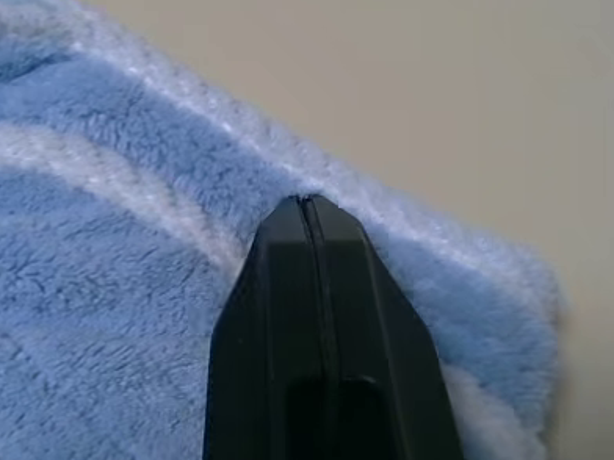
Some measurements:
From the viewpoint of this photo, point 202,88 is 5 in away.
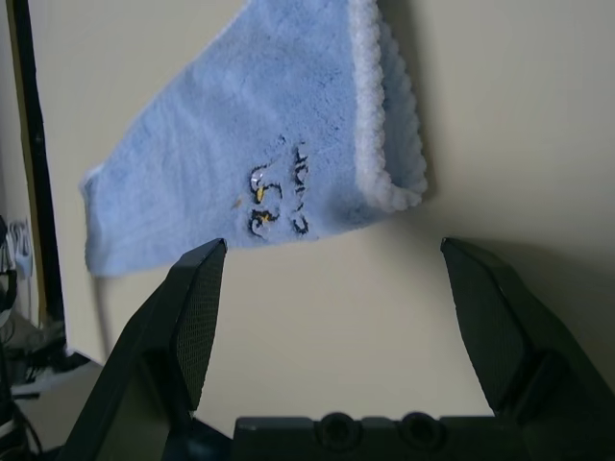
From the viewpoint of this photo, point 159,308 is 4 in away.
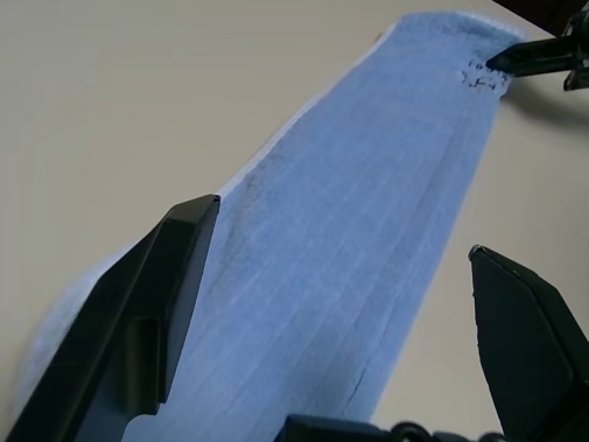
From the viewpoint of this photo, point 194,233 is 4 in away.
